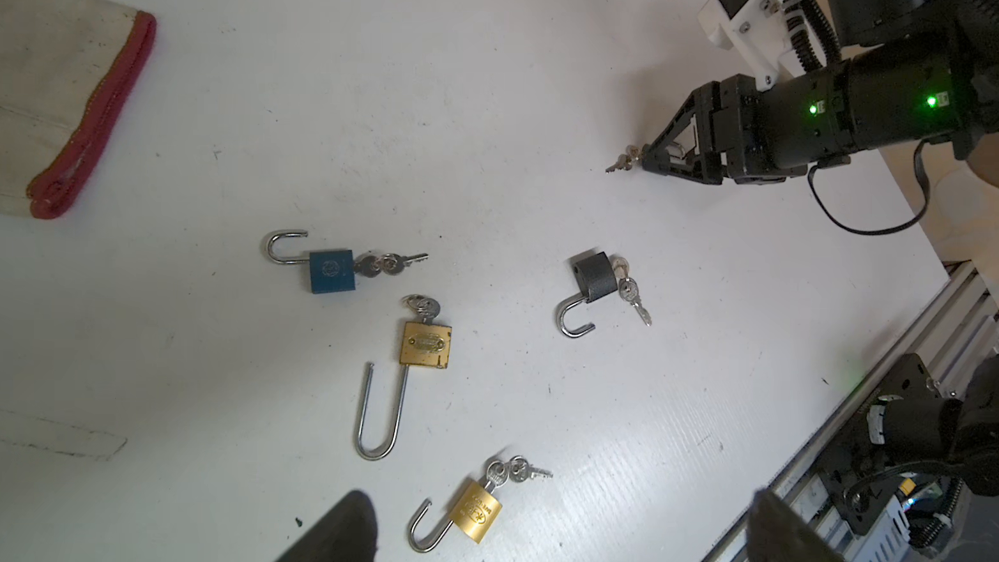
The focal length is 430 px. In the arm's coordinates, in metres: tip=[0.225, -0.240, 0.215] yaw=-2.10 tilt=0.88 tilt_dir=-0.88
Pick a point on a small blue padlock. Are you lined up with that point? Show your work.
Small blue padlock: at (333, 265)
Spot straight below the gripper: (435, 465)
Gap right in the image ~ -0.074 m
Gap up in the image ~ 0.109 m
Image right, in the arm's axes = (cos(yaw), sin(yaw)) = (cos(-2.10), sin(-2.10)) = (-0.505, -0.863)
Image up, in the arm's axes = (-sin(yaw), cos(yaw)) = (0.863, -0.505)
Move = gap right * image right + gap up * image up = -0.074 * (-0.505, -0.863) + 0.109 * (0.863, -0.505) = (0.131, 0.009) m
New position = tip + move = (0.225, -0.240) + (0.131, 0.009) = (0.356, -0.231) m
Distance to move = sqrt(0.131**2 + 0.009**2) = 0.131 m
Lined up (within 0.02 m)? 0.131 >= 0.02, so no
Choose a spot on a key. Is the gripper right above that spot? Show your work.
Key: at (520, 468)
Spot straight below the gripper: (435, 465)
Gap right in the image ~ 0.055 m
Gap up in the image ~ -0.004 m
Image right, in the arm's axes = (cos(yaw), sin(yaw)) = (cos(-2.10), sin(-2.10)) = (-0.505, -0.863)
Image up, in the arm's axes = (-sin(yaw), cos(yaw)) = (0.863, -0.505)
Move = gap right * image right + gap up * image up = 0.055 * (-0.505, -0.863) + (-0.004) * (0.863, -0.505) = (-0.031, -0.045) m
New position = tip + move = (0.225, -0.240) + (-0.031, -0.045) = (0.194, -0.285) m
Distance to move = sqrt((-0.031)**2 + (-0.045)**2) = 0.055 m
Lined up (within 0.02 m)? 0.055 >= 0.02, so no
